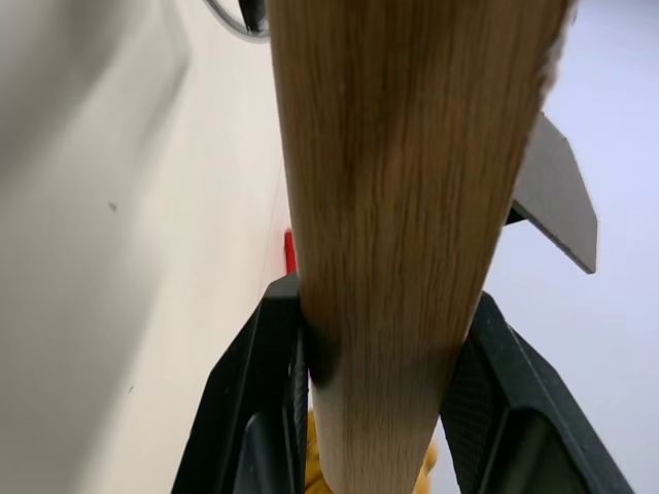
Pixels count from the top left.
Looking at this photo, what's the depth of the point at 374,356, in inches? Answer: 2.8 in
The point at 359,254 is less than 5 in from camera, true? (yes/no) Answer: yes
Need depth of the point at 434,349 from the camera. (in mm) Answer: 69 mm
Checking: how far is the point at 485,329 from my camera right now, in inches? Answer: 2.7 in
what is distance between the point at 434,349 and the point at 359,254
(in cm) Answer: 2.3 cm
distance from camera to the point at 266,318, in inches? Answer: 2.8 in
